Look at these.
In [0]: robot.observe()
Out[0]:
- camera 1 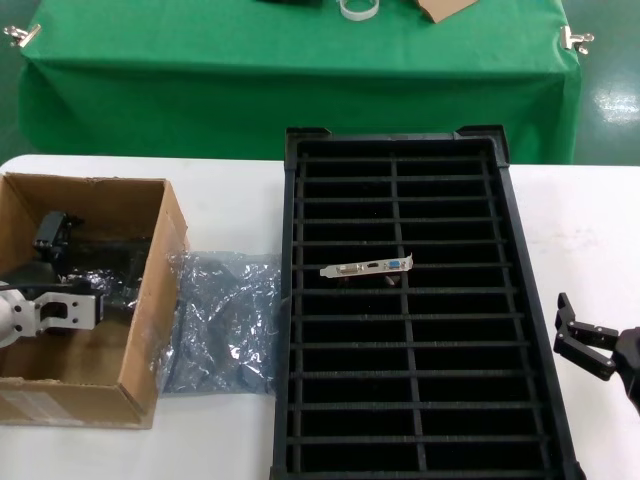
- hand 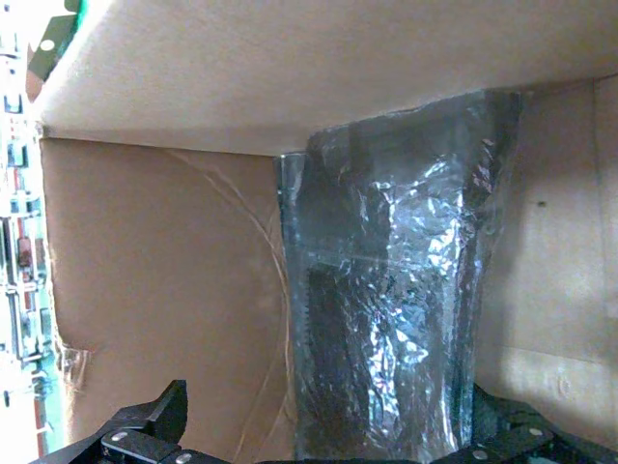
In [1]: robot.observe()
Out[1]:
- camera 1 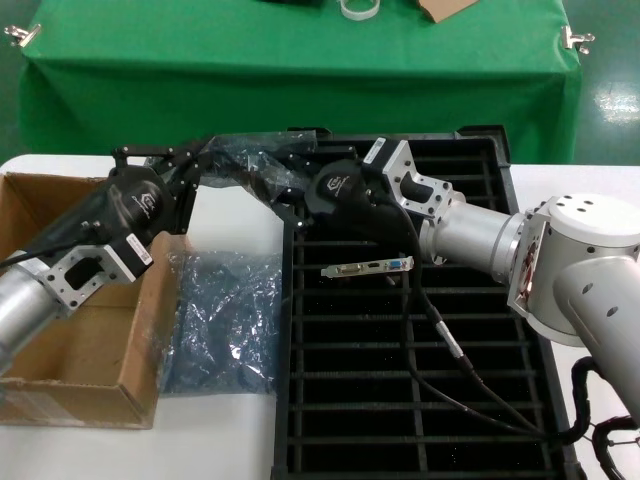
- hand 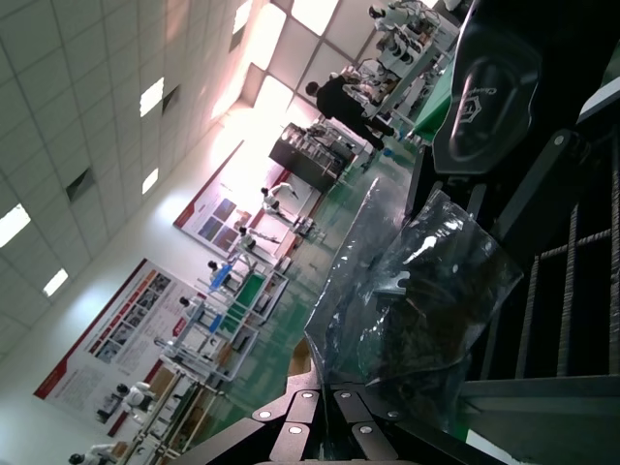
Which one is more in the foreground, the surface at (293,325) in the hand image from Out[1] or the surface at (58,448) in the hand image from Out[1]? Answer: The surface at (293,325) in the hand image from Out[1].
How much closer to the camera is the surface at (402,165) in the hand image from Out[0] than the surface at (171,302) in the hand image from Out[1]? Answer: 808.8 cm.
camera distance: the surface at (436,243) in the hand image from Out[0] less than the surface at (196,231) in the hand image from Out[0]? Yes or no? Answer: Yes.
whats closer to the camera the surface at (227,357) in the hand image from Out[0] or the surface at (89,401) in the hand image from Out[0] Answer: The surface at (89,401) in the hand image from Out[0].
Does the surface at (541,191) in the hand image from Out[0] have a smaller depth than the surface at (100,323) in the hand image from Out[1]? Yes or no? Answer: Yes.
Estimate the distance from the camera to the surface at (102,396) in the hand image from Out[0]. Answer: About 18.7 cm.
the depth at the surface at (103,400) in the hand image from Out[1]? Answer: About 724.6 cm.
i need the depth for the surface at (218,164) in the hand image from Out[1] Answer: About 968.8 cm.
